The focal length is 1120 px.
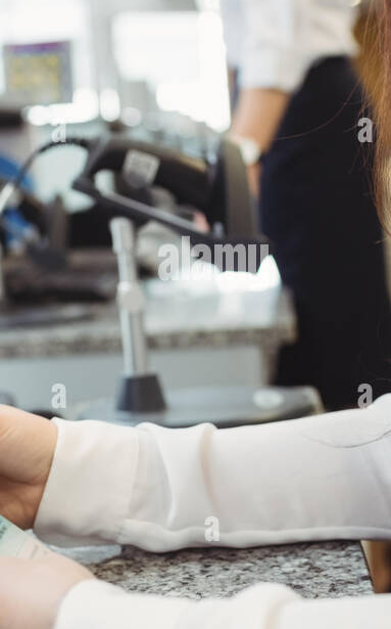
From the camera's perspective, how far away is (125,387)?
3.85 feet

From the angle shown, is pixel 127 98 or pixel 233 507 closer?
pixel 233 507

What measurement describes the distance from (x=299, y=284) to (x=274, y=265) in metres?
0.36

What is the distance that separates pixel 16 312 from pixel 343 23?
2.72ft

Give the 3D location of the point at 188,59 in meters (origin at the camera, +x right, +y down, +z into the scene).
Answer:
(-0.10, -3.62, 15.93)

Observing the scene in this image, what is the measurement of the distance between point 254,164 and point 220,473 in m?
1.24

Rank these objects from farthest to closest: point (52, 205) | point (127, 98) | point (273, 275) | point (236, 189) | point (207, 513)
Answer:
point (127, 98) > point (273, 275) > point (52, 205) > point (236, 189) > point (207, 513)

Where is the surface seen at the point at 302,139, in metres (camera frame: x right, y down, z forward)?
(0.19, -0.31, 2.01)

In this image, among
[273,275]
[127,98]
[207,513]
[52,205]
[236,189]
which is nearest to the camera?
[207,513]

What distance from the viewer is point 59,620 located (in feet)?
1.67

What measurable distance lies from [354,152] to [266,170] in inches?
6.5

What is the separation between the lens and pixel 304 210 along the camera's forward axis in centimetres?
205

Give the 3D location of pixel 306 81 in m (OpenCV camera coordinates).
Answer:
(0.21, -0.44, 2.09)

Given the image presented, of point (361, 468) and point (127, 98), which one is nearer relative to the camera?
point (361, 468)

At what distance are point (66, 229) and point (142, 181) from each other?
737mm

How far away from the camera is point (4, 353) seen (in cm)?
163

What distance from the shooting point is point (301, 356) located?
209 cm

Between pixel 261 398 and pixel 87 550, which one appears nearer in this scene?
pixel 87 550

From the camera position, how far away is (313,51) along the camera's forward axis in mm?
2052

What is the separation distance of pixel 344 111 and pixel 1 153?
91 centimetres

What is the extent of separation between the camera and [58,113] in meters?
2.89

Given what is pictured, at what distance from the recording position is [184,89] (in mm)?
10014

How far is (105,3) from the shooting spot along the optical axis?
33.7 ft
